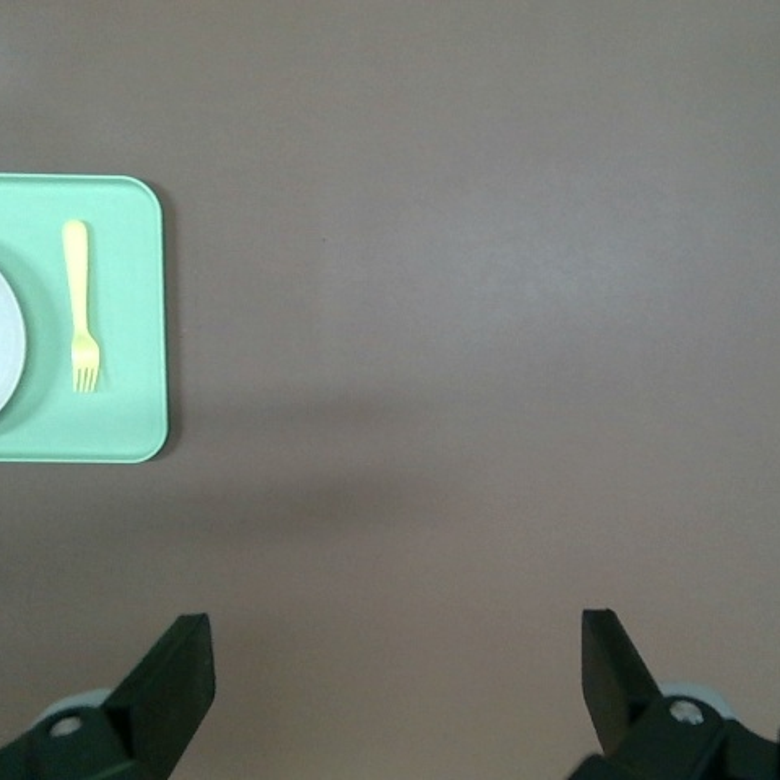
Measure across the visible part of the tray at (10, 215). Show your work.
Real size ≈ 26.6 cm
Edges: (41, 176), (41, 460)
Size in the image = 460 - 176 = 284 px
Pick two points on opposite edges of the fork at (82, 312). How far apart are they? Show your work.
Real size ≈ 16.1 cm
Edges: (75, 219), (88, 393)
Size in the image = √((88 - 75)² + (393 - 219)²) = 174 px
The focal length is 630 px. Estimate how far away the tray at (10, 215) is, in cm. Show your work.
Depth = focal length · real size / size in the image = 630 · 26.6 / 284 = 59.0 cm
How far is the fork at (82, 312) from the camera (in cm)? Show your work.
Depth = focal length · real size / size in the image = 630 · 16.1 / 174 = 58.3 cm
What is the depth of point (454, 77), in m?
0.574
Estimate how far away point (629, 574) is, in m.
0.627
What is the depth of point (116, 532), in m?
0.612
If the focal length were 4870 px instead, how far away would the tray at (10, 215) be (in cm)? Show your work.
Depth = focal length · real size / size in the image = 4870 · 26.6 / 284 = 456.1 cm
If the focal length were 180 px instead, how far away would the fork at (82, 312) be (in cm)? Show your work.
Depth = focal length · real size / size in the image = 180 · 16.1 / 174 = 16.7 cm
